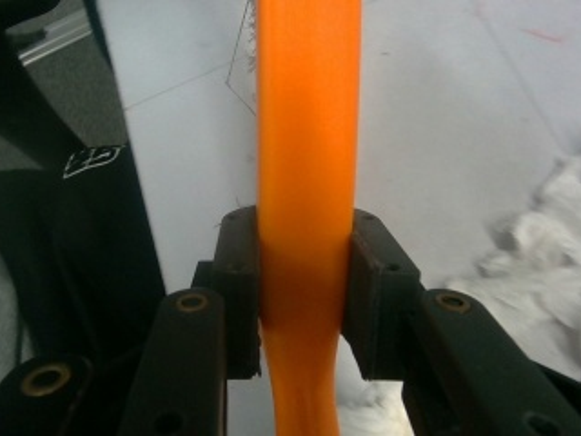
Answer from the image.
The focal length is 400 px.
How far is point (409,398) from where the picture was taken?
3.1 inches
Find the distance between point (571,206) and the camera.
7.1 inches
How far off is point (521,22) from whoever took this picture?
8.0 inches
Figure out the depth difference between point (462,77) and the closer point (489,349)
5.5 inches
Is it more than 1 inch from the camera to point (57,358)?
yes
